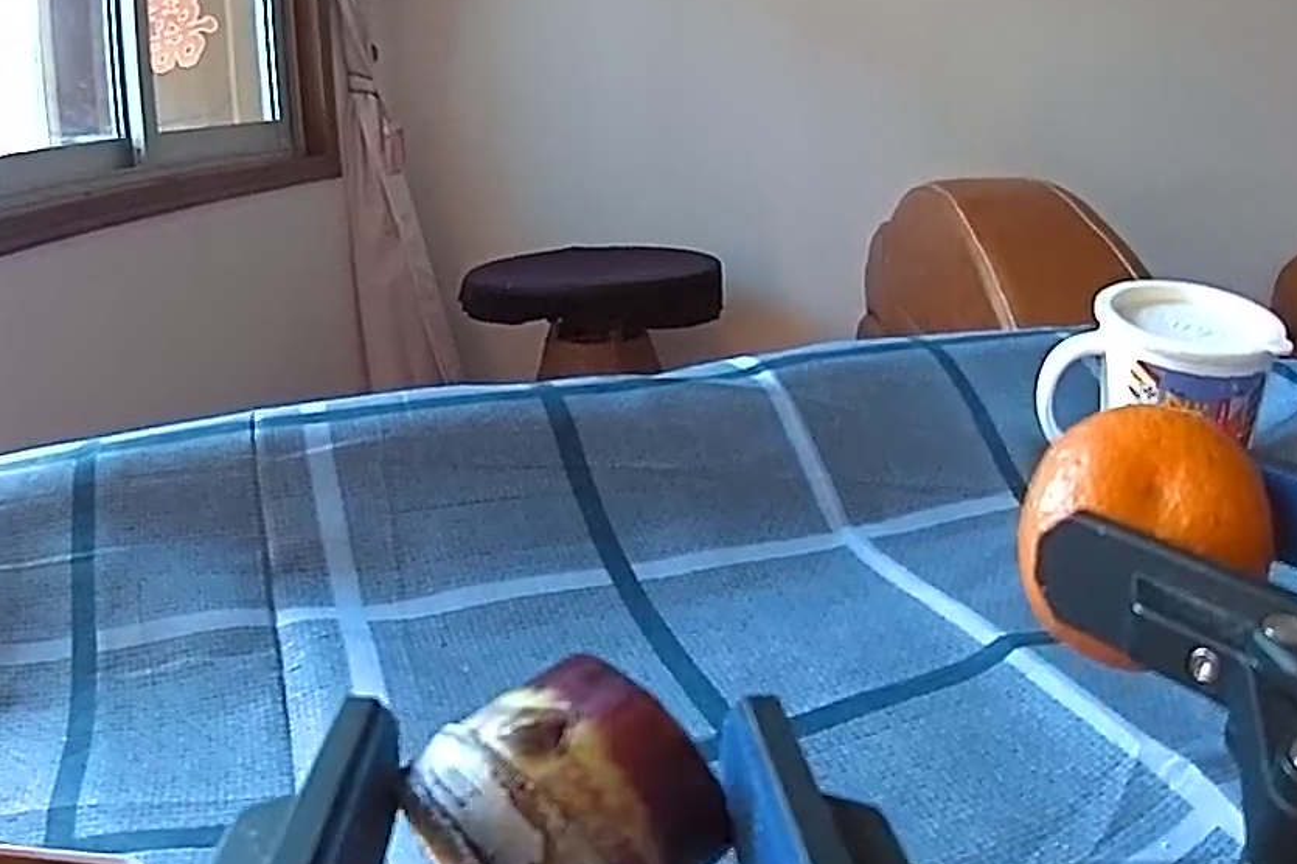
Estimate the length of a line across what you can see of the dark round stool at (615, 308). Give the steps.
True size ≈ 55.7 cm
Opposite edges: (474, 318), (723, 301)
Apparent size = √((723 − 474)² + (318 − 301)²) = 250 px
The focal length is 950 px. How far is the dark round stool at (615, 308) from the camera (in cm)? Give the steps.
Depth = focal length × true size ÷ apparent size = 950 × 55.7 ÷ 250 = 211.7 cm
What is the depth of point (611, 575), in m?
0.367
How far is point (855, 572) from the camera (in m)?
0.371
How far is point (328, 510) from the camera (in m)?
0.375
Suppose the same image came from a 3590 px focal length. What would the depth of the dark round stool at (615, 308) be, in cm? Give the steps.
Depth = focal length × true size ÷ apparent size = 3590 × 55.7 ÷ 250 = 799.9 cm
